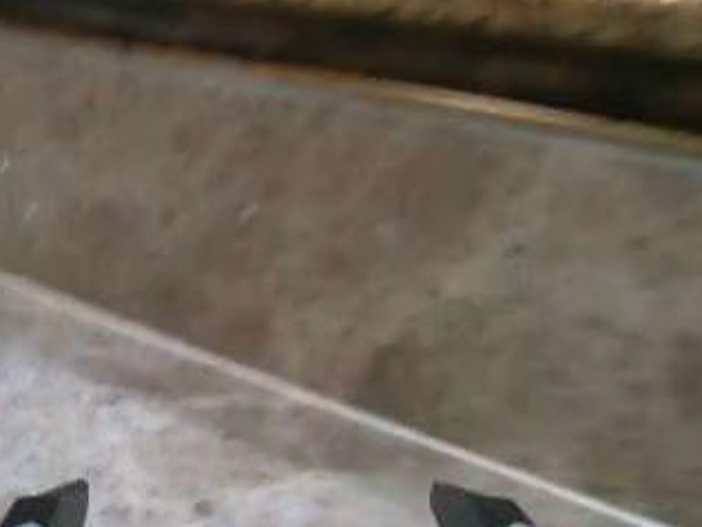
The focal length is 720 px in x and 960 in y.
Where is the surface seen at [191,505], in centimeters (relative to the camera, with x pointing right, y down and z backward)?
(-7.1, 8.1, -31.4)

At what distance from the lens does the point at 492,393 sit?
0.36 metres

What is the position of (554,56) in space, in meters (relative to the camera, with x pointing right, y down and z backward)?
(0.080, -0.063, -0.311)

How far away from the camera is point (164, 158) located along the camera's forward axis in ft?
1.29

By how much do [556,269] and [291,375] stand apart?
0.465 feet

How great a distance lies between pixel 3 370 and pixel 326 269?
18.4cm

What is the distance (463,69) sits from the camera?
327 millimetres

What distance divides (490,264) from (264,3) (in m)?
0.14

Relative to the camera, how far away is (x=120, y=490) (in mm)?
314

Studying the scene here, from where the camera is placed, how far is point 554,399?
34.9cm

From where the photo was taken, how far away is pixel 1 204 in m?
0.44

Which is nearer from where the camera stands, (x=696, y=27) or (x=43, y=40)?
(x=696, y=27)

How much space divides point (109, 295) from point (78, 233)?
0.04 meters

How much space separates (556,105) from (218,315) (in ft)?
0.63

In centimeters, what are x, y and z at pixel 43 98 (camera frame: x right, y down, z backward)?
(-18.6, -7.5, -41.3)

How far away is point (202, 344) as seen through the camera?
41.1 cm

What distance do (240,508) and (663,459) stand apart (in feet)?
0.60

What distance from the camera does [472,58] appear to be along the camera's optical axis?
0.32 m

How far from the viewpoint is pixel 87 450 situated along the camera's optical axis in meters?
0.33
